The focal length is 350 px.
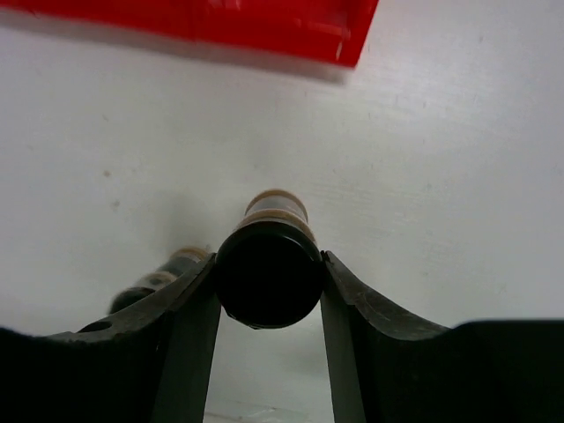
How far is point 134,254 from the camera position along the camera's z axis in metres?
0.307

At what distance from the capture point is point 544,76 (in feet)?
0.892

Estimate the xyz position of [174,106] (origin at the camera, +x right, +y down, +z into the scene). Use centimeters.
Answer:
(-9.0, -8.9, 28.7)

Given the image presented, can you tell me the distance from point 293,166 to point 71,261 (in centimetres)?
21.6

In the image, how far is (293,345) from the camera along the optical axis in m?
0.314

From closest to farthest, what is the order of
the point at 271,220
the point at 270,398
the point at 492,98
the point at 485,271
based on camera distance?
the point at 271,220
the point at 492,98
the point at 485,271
the point at 270,398

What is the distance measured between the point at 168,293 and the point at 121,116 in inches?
9.54

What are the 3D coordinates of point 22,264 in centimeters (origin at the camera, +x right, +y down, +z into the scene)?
(-23.8, 4.6, 31.3)

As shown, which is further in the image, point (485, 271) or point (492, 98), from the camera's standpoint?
point (485, 271)

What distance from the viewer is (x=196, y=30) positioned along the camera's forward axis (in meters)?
0.246

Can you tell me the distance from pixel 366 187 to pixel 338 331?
0.679ft

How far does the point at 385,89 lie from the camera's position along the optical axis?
27.9 cm

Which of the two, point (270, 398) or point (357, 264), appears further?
point (270, 398)

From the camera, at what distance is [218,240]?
302 mm

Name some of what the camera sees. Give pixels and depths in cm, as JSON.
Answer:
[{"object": "small dark-capped shaker", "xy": [269, 264], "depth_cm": 12.0}]

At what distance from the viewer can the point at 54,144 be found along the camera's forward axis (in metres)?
0.295

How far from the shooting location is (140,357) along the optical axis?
6.3 centimetres

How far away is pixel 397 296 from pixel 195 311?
24.2 centimetres
